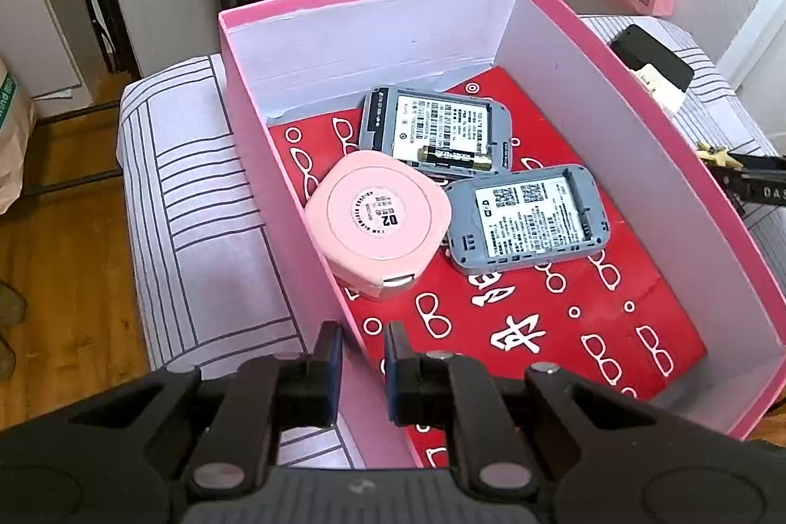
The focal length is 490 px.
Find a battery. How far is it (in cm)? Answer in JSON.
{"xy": [454, 157], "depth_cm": 29.7}
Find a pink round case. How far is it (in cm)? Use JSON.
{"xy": [379, 223], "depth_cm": 26.2}
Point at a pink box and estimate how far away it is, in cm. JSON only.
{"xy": [673, 131], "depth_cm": 23.3}
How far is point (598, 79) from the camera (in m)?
0.274
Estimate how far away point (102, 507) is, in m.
0.048
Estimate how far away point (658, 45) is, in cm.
42.9
